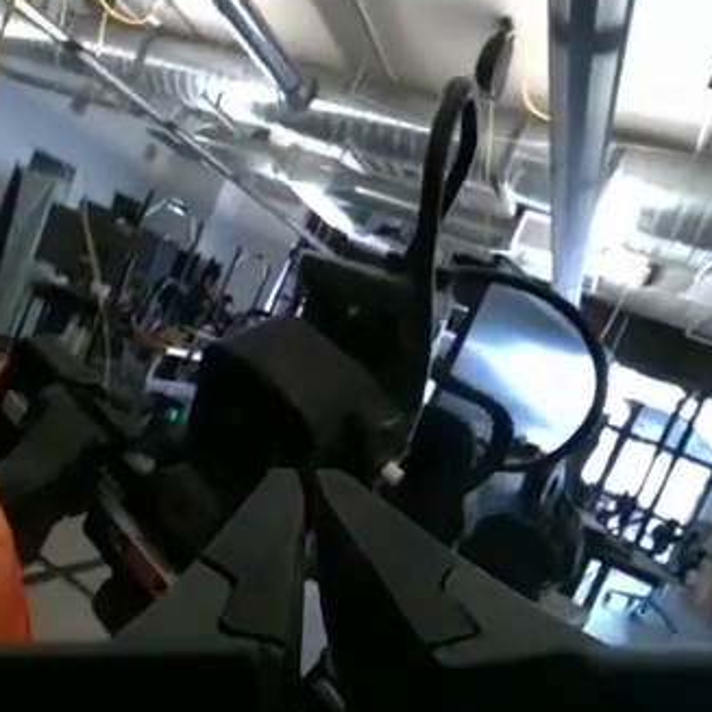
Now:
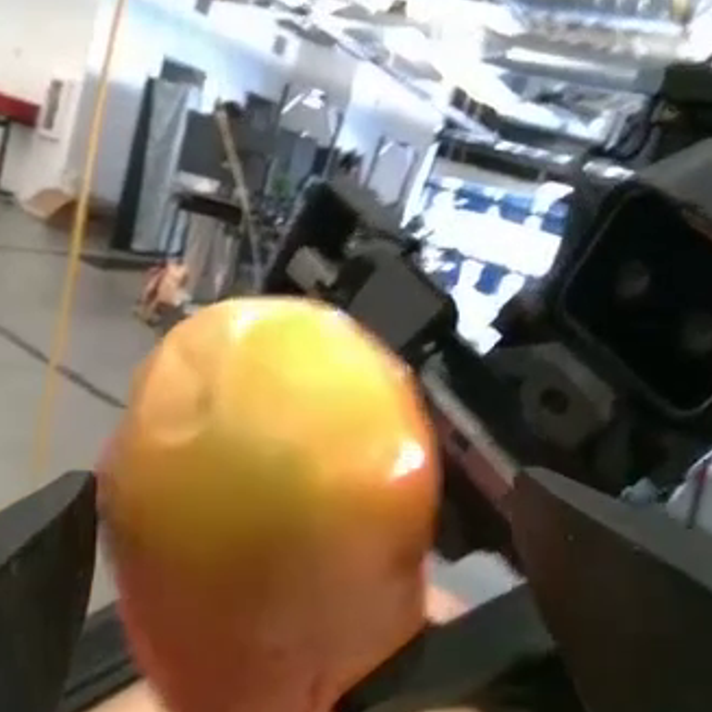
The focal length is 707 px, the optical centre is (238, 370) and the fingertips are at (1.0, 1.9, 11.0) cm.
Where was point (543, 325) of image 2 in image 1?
[182, 450]
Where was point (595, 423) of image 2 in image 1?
[202, 522]
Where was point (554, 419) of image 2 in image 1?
[179, 520]
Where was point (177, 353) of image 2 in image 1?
out of view
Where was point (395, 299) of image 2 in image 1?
[56, 433]
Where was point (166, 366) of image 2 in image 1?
out of view
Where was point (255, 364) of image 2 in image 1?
out of view
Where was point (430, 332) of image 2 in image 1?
[93, 457]
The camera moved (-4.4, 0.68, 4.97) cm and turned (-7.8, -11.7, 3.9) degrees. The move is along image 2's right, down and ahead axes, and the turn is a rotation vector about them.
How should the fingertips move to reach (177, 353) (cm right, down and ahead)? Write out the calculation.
Same point in image 1: out of view, so can't triangulate
Depth ~ 9.6 cm
Right of the camera = (x - centre x) * depth / focal length = (177 - 238) * 9.6 / 707 = -0.8 cm
Down from the camera = (y - centre y) * depth / focal length = (353 - 370) * 9.6 / 707 = -0.2 cm
Offset = (right, down, depth) - fingertips = (-0.8, -0.2, 9.6) - (1.0, 1.9, 11.0) = (-1.8, -2.1, -1.4) cm
If I closed now, would that point be between the fingertips? no
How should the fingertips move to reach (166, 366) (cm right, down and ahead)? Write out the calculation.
Same point in image 1: out of view, so can't triangulate
Depth ~ 9.6 cm
Right of the camera = (x - centre x) * depth / focal length = (166 - 238) * 9.6 / 707 = -1.0 cm
Down from the camera = (y - centre y) * depth / focal length = (366 - 370) * 9.6 / 707 = -0.1 cm
Offset = (right, down, depth) - fingertips = (-1.0, -0.1, 9.6) - (1.0, 1.9, 11.0) = (-2.0, -2.0, -1.4) cm
If I closed now, would that point be between the fingertips? no
